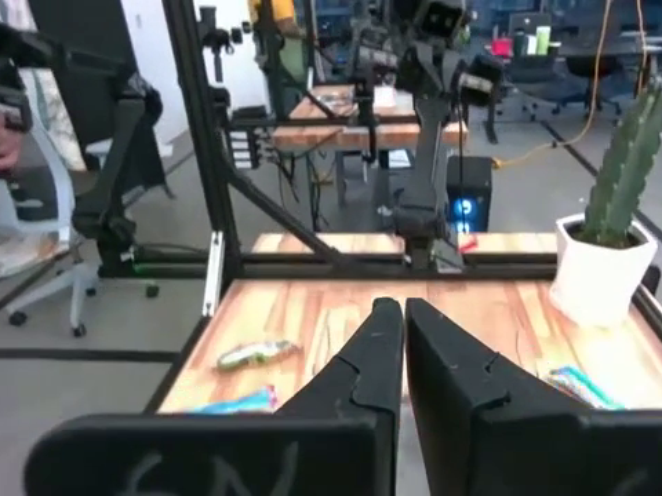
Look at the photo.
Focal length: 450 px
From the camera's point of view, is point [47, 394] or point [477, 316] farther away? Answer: point [47, 394]
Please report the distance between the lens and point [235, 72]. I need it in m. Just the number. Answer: 2.34
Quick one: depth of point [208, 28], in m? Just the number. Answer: 1.77
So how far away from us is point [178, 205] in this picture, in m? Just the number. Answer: 3.29
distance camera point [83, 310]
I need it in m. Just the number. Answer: 2.31
